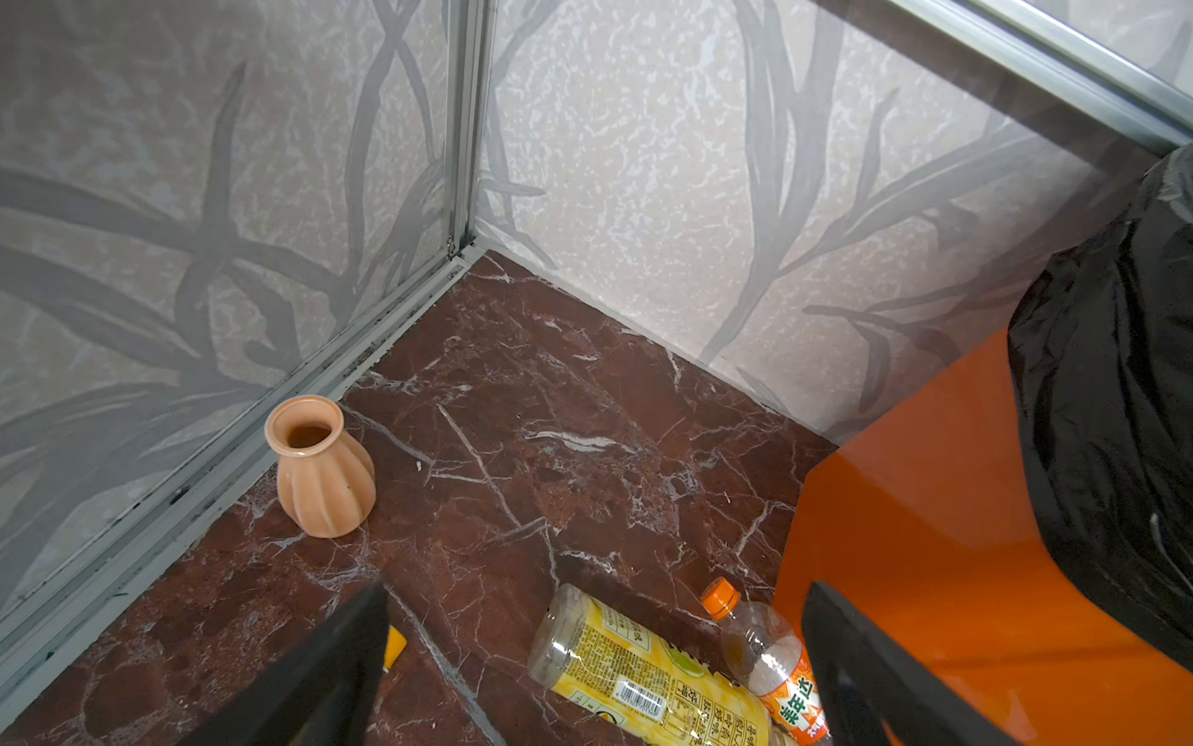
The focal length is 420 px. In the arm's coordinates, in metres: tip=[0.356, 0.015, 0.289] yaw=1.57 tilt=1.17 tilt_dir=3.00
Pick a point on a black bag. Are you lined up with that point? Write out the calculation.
Black bag: at (1066, 335)
Where the gripper would land if lowered straight down: (464, 700)
Gap right in the picture ~ 0.301 m
Gap up in the picture ~ 0.154 m
Picture right, in the arm's axes = (cos(yaw), sin(yaw)) = (cos(1.57), sin(1.57)) = (0.001, 1.000)
Picture up, in the arm's axes = (-sin(yaw), cos(yaw)) = (-1.000, 0.001)
Move = gap right * picture right + gap up * picture up = 0.301 * (0.001, 1.000) + 0.154 * (-1.000, 0.001) = (-0.154, 0.301) m
Goal = tip + move = (0.356, 0.015) + (-0.154, 0.301) = (0.202, 0.316) m
Distance to move = sqrt((-0.154)**2 + 0.301**2) = 0.338 m
Lined up (within 0.02 m)? 0.338 >= 0.02, so no
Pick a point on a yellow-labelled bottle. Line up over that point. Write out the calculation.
Yellow-labelled bottle: at (603, 661)
Where the gripper would land if lowered straight down: (464, 700)
Gap right in the picture ~ 0.083 m
Gap up in the picture ~ 0.017 m
Picture right, in the arm's axes = (cos(yaw), sin(yaw)) = (cos(1.57), sin(1.57)) = (0.001, 1.000)
Picture up, in the arm's axes = (-sin(yaw), cos(yaw)) = (-1.000, 0.001)
Move = gap right * picture right + gap up * picture up = 0.083 * (0.001, 1.000) + 0.017 * (-1.000, 0.001) = (-0.017, 0.083) m
Goal = tip + move = (0.356, 0.015) + (-0.017, 0.083) = (0.339, 0.098) m
Distance to move = sqrt((-0.017)**2 + 0.083**2) = 0.085 m
Lined up before the move (within 0.02 m)? 0.085 >= 0.02, so no
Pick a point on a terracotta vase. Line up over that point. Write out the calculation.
Terracotta vase: at (325, 464)
Where the gripper would land if lowered straight down: (464, 700)
Gap right in the picture ~ -0.113 m
Gap up in the picture ~ 0.104 m
Picture right, in the arm's axes = (cos(yaw), sin(yaw)) = (cos(1.57), sin(1.57)) = (0.001, 1.000)
Picture up, in the arm's axes = (-sin(yaw), cos(yaw)) = (-1.000, 0.001)
Move = gap right * picture right + gap up * picture up = -0.113 * (0.001, 1.000) + 0.104 * (-1.000, 0.001) = (-0.104, -0.113) m
Goal = tip + move = (0.356, 0.015) + (-0.104, -0.113) = (0.252, -0.098) m
Distance to move = sqrt((-0.104)**2 + (-0.113)**2) = 0.154 m
Lined up before the move (within 0.02 m)? 0.154 >= 0.02, so no
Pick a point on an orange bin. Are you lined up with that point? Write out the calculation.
Orange bin: at (913, 529)
Where the gripper would land if lowered straight down: (464, 700)
Gap right in the picture ~ 0.283 m
Gap up in the picture ~ 0.085 m
Picture right, in the arm's axes = (cos(yaw), sin(yaw)) = (cos(1.57), sin(1.57)) = (0.001, 1.000)
Picture up, in the arm's axes = (-sin(yaw), cos(yaw)) = (-1.000, 0.001)
Move = gap right * picture right + gap up * picture up = 0.283 * (0.001, 1.000) + 0.085 * (-1.000, 0.001) = (-0.085, 0.283) m
Goal = tip + move = (0.356, 0.015) + (-0.085, 0.283) = (0.271, 0.298) m
Distance to move = sqrt((-0.085)**2 + 0.283**2) = 0.295 m
Lined up (within 0.02 m)? 0.295 >= 0.02, so no
